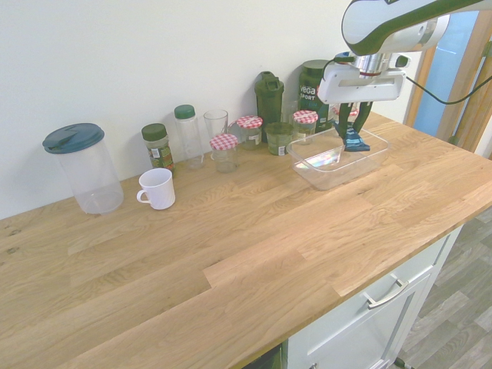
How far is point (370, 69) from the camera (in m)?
0.626
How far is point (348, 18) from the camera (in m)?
0.502
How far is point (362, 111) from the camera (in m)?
0.719
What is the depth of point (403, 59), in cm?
63.9
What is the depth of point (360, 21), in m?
0.482
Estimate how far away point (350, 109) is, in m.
0.707
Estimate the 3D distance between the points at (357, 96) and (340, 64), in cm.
8.4
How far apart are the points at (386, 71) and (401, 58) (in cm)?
3.6
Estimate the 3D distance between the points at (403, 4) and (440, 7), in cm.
5.3
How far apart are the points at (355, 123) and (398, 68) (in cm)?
15.0
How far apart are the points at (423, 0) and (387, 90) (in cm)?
30.6
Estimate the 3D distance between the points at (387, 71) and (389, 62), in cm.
2.7
